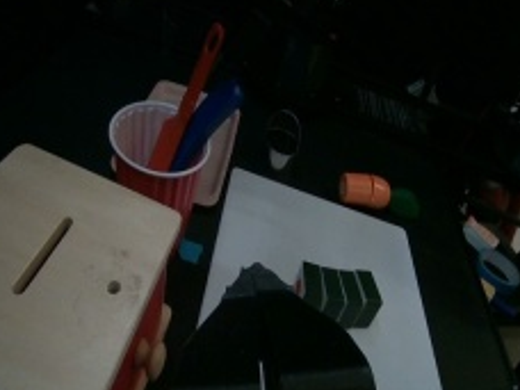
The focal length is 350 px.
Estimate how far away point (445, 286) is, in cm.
49.4
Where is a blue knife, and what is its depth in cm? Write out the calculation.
Position in the image: (222, 101)
Edge pixels: (173, 158), (239, 83)
Apparent span = sqrt((239 - 173)**2 + (158 - 83)**2) = 100 px
True span ~ 9.8 cm
Depth = focal length * true span / apparent span = 350 * 9.8 / 100 = 34.3 cm
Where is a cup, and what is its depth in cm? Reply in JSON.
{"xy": [133, 131], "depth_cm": 38.7}
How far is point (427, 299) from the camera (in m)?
0.470
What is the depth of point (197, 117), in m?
0.367
